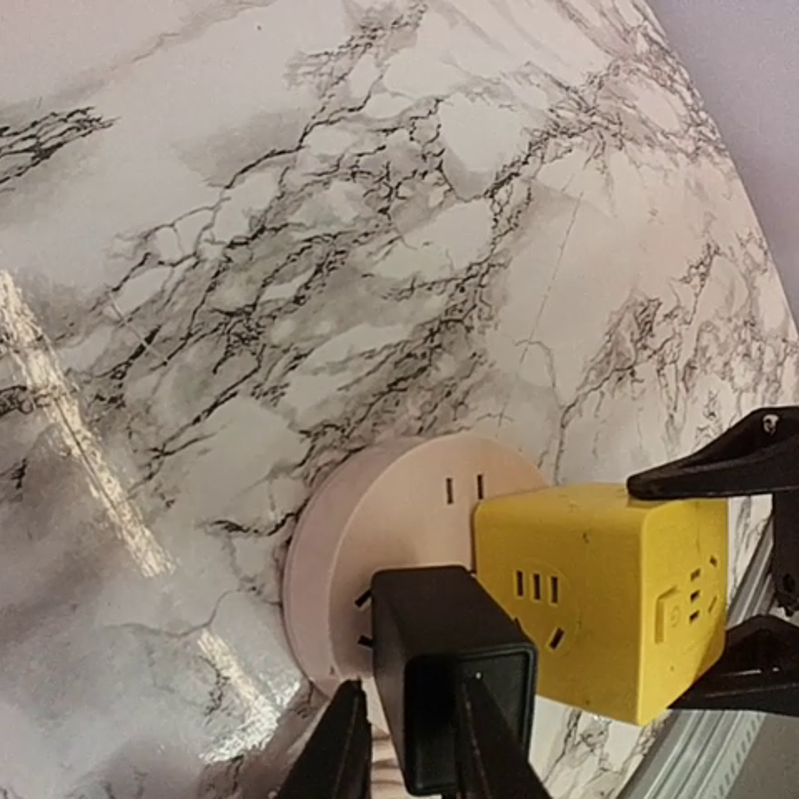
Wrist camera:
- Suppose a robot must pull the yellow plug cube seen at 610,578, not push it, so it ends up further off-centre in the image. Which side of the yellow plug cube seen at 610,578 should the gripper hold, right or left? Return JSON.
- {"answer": "right"}
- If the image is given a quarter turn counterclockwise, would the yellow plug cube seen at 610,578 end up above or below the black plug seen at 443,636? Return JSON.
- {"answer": "above"}
